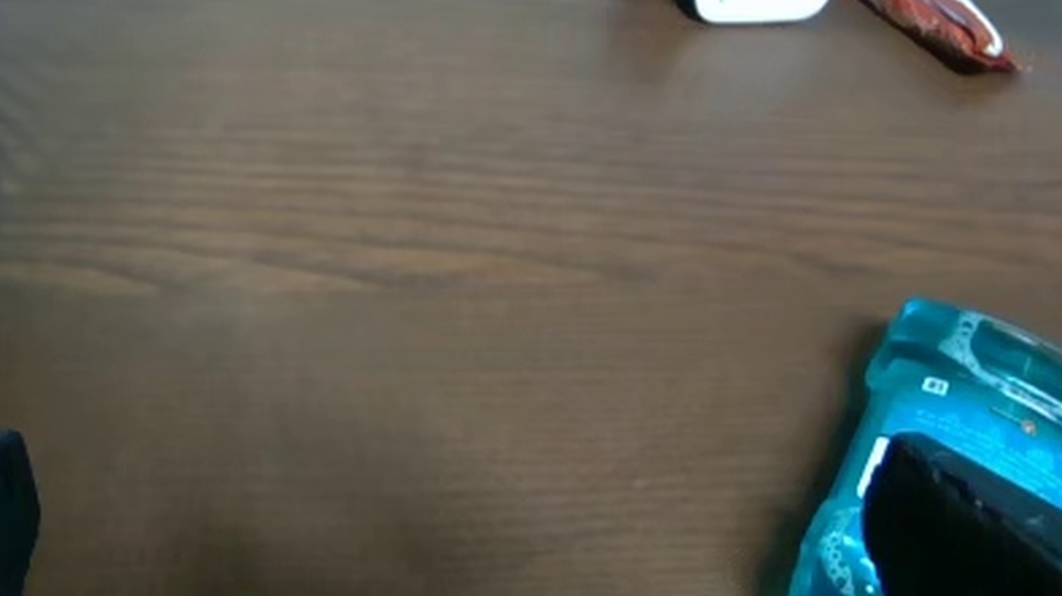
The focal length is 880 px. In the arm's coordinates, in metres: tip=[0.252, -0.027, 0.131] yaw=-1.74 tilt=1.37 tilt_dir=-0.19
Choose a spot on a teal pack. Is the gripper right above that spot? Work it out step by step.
Teal pack: at (974, 384)
Where the gripper would land: below the image
Offset right in the image ≈ 0.166 m
Offset up in the image ≈ 0.108 m
Image right, in the arm's axes = (cos(yaw), sin(yaw)) = (cos(-1.74), sin(-1.74)) = (-0.168, -0.986)
Image up, in the arm's axes = (-sin(yaw), cos(yaw)) = (0.986, -0.168)
Move = offset right × image right + offset up × image up = 0.166 × (-0.168, -0.986) + 0.108 × (0.986, -0.168) = (0.079, -0.182) m
Target = tip + move = (0.252, -0.027) + (0.079, -0.182) = (0.331, -0.209) m
Distance to move = √(0.079² + (-0.182)²) = 0.198 m
Lined up (within 0.02 m)? 0.198 ≥ 0.02, so no
